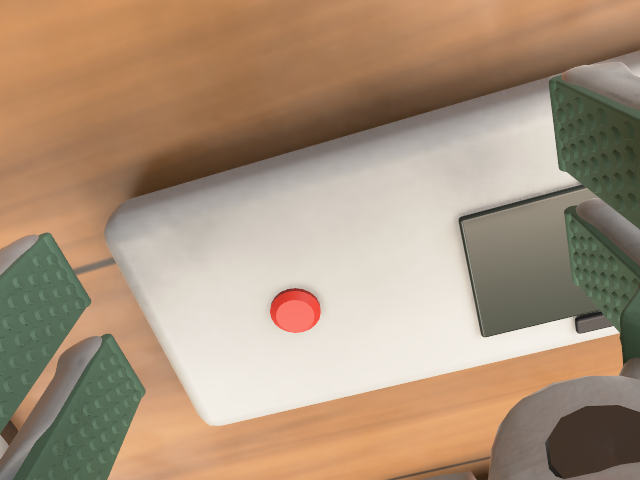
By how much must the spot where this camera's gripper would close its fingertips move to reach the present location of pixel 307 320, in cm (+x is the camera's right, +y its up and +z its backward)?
(-0.4, -2.2, -4.3)

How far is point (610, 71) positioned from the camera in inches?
3.94

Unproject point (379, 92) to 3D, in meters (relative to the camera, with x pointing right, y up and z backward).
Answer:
(0.018, 0.045, -0.167)

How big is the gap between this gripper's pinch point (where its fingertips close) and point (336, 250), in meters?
0.036

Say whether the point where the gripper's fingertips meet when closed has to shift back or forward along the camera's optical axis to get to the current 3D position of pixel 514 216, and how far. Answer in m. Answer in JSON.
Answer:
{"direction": "forward", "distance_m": 0.028}

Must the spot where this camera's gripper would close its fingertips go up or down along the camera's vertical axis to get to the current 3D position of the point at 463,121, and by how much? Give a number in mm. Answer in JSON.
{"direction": "up", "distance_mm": 36}

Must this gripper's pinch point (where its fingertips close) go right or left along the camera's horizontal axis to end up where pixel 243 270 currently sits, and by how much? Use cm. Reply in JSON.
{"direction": "left", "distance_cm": 2.3}

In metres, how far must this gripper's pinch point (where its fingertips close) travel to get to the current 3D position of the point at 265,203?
0.035

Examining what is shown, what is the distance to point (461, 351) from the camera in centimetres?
18.3

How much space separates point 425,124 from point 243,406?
0.374 ft

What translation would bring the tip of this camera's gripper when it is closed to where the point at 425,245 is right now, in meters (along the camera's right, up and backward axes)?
(0.032, 0.002, -0.035)

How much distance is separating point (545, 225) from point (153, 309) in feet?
0.401

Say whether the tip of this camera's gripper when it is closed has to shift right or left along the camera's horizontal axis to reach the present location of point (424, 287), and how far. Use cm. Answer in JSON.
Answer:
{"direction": "right", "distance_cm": 3.3}

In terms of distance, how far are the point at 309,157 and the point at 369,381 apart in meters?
0.081

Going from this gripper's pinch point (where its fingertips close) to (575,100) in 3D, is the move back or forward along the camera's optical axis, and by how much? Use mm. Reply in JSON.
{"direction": "back", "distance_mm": 30}

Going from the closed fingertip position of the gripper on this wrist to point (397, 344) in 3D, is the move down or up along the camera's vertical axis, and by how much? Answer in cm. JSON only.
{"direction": "down", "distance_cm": 3.1}

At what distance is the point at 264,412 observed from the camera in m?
0.195

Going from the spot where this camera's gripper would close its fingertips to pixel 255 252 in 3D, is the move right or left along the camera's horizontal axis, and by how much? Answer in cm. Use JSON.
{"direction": "left", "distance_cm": 1.9}

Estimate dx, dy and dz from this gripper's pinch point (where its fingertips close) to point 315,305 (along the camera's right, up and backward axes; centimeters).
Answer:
(-0.1, -1.7, -4.2)

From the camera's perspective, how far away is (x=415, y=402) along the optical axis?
8.87 inches
